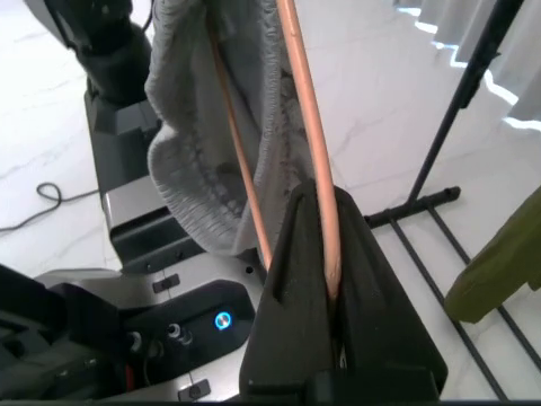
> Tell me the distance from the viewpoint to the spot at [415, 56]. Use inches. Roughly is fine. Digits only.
65
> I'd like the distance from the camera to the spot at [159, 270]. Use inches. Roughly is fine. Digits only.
15
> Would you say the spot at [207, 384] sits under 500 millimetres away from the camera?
yes
